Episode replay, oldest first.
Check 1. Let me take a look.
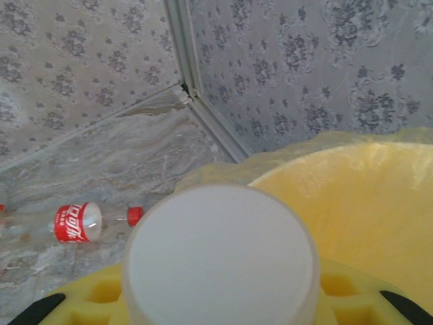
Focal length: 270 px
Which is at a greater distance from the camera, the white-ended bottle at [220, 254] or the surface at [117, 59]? surface at [117, 59]
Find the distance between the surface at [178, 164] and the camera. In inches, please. 20.1
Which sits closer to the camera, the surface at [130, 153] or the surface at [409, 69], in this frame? surface at [409, 69]
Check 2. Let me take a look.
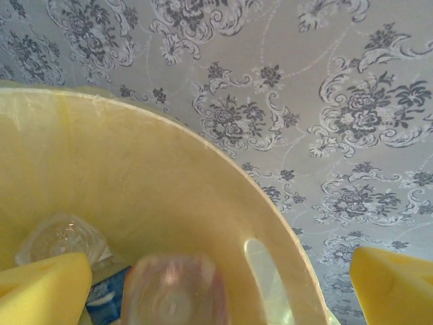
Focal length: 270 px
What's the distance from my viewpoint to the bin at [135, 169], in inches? 7.8
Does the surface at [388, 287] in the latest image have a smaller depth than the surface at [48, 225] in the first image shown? yep
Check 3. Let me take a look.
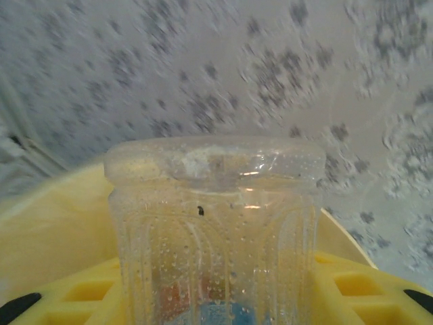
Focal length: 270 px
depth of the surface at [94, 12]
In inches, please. 10.3
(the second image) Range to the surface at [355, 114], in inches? 5.8
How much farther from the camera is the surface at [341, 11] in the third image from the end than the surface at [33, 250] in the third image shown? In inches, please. 2.0
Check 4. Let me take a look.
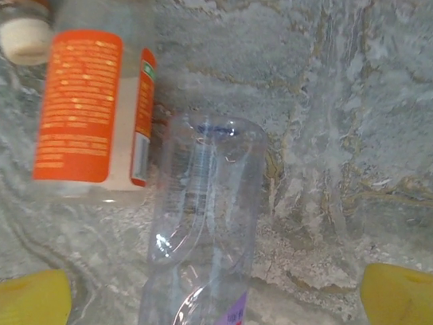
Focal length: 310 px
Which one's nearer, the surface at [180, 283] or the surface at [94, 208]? surface at [180, 283]
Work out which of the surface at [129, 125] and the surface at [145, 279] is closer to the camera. surface at [129, 125]
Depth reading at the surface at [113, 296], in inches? 7.8
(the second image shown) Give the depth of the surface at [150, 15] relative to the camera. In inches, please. 5.9
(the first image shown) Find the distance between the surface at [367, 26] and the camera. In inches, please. 8.6
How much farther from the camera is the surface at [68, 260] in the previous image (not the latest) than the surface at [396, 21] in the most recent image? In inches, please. 1.2
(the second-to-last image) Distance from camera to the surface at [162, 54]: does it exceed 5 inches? yep
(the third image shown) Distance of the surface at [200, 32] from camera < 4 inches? nope
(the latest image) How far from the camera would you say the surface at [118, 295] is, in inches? 7.8
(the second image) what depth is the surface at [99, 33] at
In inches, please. 6.9
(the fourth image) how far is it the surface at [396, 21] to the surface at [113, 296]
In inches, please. 9.7
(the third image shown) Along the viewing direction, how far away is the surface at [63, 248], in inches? 8.0
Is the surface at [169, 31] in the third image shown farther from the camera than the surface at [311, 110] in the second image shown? yep
